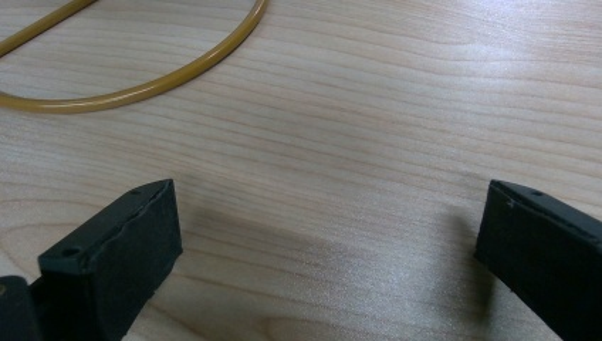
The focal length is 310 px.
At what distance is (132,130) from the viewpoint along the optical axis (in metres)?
0.135

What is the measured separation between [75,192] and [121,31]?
9.0 cm

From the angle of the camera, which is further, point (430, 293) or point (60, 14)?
point (60, 14)

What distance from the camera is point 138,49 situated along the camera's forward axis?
6.11 inches

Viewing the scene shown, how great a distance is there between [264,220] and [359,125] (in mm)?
55

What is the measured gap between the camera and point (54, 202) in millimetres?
124

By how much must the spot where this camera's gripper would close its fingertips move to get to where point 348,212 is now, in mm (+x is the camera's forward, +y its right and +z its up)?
(2, 9, -9)

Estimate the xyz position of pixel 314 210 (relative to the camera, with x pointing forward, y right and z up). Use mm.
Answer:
(117, 5, -15)

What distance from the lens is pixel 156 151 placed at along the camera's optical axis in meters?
0.131

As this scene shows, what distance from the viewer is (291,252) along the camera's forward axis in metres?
0.111

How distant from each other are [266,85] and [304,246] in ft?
0.242

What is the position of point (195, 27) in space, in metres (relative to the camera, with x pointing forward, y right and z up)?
(0.159, -0.055, 0.074)

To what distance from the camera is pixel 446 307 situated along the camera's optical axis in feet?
0.327

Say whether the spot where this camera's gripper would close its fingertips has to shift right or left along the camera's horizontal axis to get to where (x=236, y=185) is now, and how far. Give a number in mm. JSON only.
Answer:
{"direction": "left", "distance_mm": 34}

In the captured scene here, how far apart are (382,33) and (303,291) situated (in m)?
0.126

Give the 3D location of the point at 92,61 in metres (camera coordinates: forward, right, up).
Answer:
(0.152, -0.103, 0.054)

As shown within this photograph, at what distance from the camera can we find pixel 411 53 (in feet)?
0.482

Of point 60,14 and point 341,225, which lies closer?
point 341,225

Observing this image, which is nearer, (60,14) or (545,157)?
(545,157)

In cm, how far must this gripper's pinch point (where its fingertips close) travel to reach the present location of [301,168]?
1.6

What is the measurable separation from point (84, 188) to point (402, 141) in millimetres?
131

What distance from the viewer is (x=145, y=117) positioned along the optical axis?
0.138 meters

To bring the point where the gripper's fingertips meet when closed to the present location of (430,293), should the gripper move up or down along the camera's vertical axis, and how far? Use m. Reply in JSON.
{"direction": "down", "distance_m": 0.034}

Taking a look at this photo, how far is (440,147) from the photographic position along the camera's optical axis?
12.5 cm
